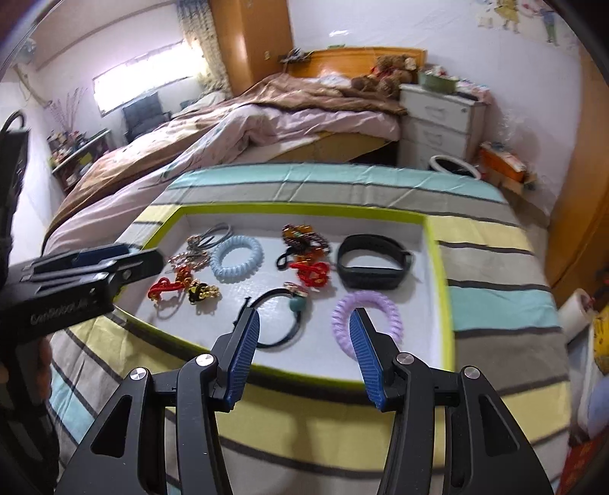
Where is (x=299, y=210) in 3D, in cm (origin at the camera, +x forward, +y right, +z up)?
(22.9, -0.3, 4.5)

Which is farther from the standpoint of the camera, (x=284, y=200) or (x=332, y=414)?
(x=284, y=200)

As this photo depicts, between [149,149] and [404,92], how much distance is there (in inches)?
52.07

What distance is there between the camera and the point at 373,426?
0.113 meters

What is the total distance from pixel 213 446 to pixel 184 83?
3.108 metres

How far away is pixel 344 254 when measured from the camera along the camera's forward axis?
0.693ft

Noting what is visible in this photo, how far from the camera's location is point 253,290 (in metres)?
0.196

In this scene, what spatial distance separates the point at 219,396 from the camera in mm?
63

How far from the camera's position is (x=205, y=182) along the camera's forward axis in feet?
1.195

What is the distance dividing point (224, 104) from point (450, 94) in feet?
5.795

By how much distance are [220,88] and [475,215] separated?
2896mm

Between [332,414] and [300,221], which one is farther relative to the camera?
[300,221]

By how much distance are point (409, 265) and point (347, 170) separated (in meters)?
0.202

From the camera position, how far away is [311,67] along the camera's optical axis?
1.641 m

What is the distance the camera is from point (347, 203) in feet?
0.896

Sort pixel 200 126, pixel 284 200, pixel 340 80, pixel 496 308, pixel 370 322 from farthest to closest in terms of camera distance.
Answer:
pixel 340 80 → pixel 200 126 → pixel 284 200 → pixel 496 308 → pixel 370 322

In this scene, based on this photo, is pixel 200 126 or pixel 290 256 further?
pixel 200 126

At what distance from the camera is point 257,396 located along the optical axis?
13.5cm

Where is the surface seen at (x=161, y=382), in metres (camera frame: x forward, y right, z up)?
(0.066, -0.052, -0.047)

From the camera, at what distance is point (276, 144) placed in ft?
2.593

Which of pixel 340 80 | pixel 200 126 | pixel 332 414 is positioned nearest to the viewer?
pixel 332 414

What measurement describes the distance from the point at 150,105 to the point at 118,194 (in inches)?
85.41

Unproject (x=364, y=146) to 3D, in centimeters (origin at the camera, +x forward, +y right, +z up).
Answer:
(100.5, 29.4, 52.0)
